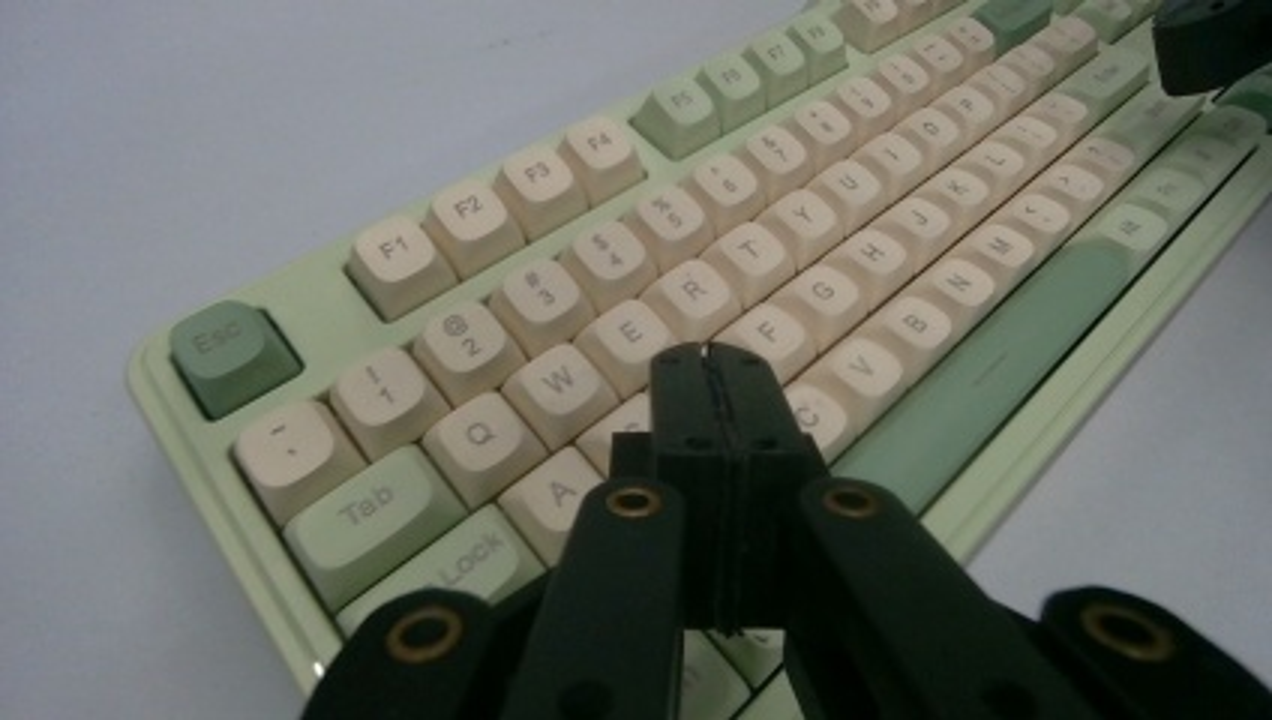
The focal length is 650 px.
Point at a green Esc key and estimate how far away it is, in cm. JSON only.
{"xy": [235, 361], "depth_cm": 12.3}
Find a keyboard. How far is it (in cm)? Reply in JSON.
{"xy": [916, 202], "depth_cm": 16.8}
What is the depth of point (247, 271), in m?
0.183
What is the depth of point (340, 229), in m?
0.194
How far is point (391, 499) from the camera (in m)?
0.115
